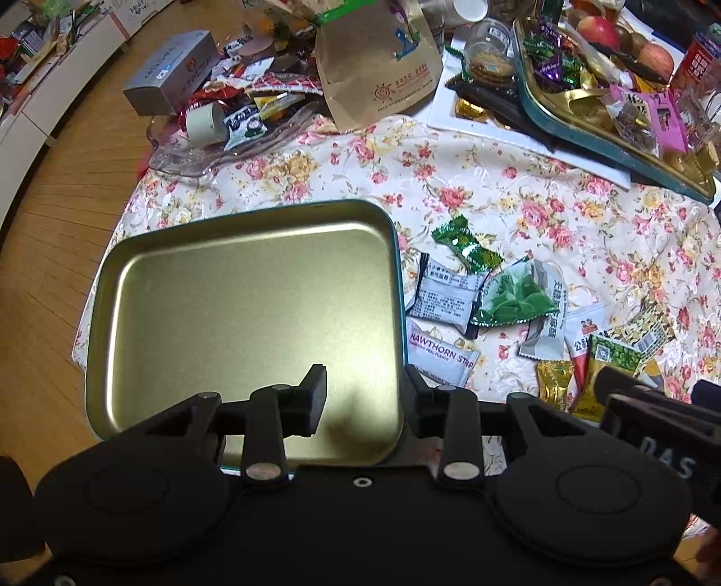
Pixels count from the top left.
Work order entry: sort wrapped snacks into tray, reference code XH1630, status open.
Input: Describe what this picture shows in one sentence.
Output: A black gripper is held over a flowered tablecloth with an empty gold-coloured tray, a scatter of wrapped snacks beside it, and more packets, a paper bag and a filled tray behind.
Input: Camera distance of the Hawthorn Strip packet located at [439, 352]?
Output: Approximately 233 millimeters
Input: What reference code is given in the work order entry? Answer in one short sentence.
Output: The reference code is XH1630.
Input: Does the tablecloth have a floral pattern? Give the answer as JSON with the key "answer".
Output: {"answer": "yes"}
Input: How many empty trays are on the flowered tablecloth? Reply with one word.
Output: One
